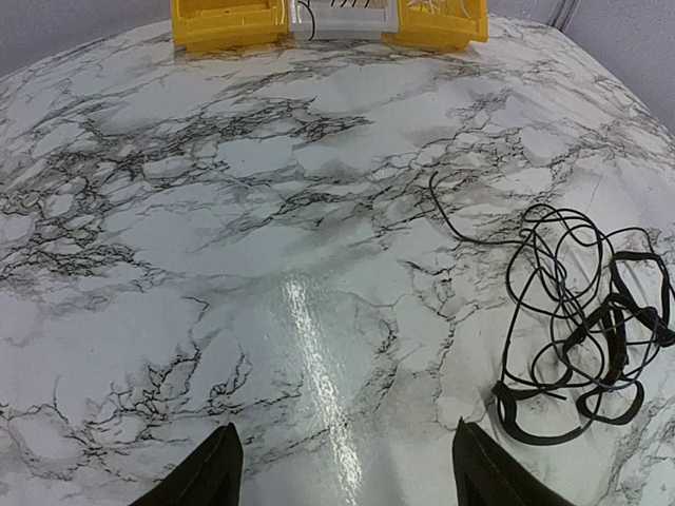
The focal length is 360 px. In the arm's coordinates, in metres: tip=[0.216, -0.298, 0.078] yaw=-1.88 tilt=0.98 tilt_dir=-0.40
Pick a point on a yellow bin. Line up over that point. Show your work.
Yellow bin: pixel (207, 25)
Spot straight below the gripper: (330, 448)
Gap right in the image ≈ -0.133 m
Gap up in the image ≈ 0.354 m
Image right, in the arm's axes = (cos(yaw), sin(yaw)) = (cos(-1.88), sin(-1.88)) = (-0.304, -0.953)
Image up, in the arm's axes = (-sin(yaw), cos(yaw)) = (0.953, -0.304)
Move = gap right × image right + gap up × image up = -0.133 × (-0.304, -0.953) + 0.354 × (0.953, -0.304) = (0.378, 0.019) m
Goal = tip + move = (0.216, -0.298) + (0.378, 0.019) = (0.594, -0.279) m
Length of the move = √(0.378² + 0.019²) = 0.378 m
Lined up before the move (within 0.02 m)? 0.378 ≥ 0.02, so no
